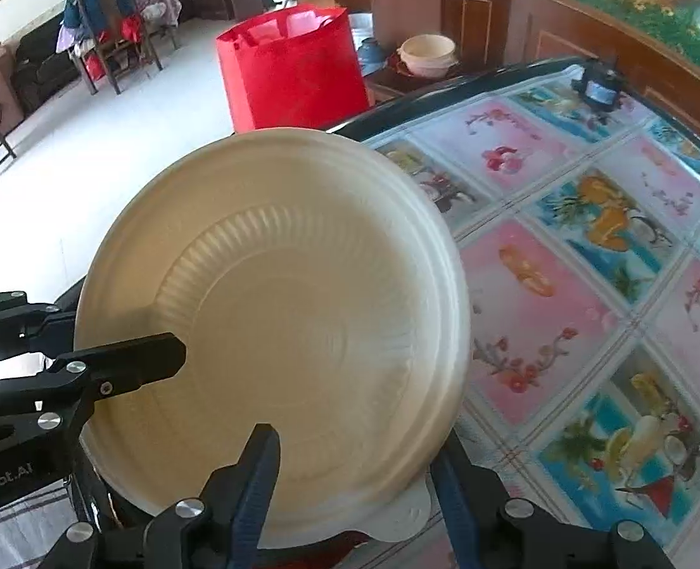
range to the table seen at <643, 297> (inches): 10.0
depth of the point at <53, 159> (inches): 79.2
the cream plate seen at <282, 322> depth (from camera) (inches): 6.1
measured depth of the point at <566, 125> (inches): 15.2
